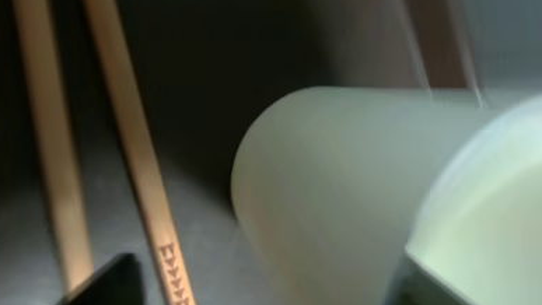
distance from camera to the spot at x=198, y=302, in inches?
5.8 in

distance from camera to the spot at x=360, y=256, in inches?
3.4 in

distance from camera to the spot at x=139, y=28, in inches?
4.9 in

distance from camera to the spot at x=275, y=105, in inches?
5.9 in

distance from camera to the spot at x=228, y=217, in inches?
5.9 in

